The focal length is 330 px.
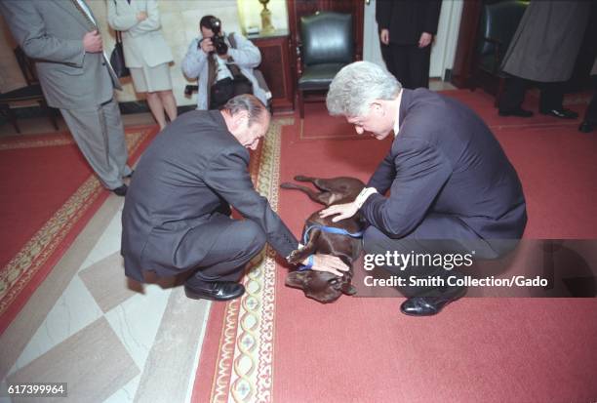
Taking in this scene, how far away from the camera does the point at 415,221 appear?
1.35 metres

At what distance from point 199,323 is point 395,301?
1022 millimetres

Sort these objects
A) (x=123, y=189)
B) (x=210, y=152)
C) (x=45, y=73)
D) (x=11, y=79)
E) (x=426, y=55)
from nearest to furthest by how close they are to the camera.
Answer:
(x=210, y=152), (x=45, y=73), (x=123, y=189), (x=426, y=55), (x=11, y=79)

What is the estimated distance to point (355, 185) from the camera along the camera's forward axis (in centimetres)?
213

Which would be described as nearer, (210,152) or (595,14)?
(210,152)

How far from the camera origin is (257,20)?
4.11 meters

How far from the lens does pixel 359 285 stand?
1.81 meters

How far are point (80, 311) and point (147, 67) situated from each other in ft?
8.14

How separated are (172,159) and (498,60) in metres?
3.82

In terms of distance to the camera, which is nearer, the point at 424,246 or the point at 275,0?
the point at 424,246

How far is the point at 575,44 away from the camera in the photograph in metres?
2.15

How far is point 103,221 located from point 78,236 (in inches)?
7.7

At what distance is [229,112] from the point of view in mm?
1450

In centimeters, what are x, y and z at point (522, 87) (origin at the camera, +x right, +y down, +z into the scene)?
(229, -117, 336)

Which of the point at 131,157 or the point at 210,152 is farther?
the point at 131,157

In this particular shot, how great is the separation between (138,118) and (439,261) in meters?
4.32

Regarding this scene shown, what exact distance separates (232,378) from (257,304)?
394 mm

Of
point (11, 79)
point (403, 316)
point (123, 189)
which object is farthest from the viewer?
point (11, 79)

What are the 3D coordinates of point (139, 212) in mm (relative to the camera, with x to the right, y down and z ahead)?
(-696, 47, 1432)

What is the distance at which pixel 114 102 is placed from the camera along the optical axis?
8.54ft

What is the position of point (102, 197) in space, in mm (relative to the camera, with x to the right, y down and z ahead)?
(-1694, -34, 2840)

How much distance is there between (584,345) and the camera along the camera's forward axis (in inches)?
56.5

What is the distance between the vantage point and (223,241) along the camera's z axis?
4.92 ft
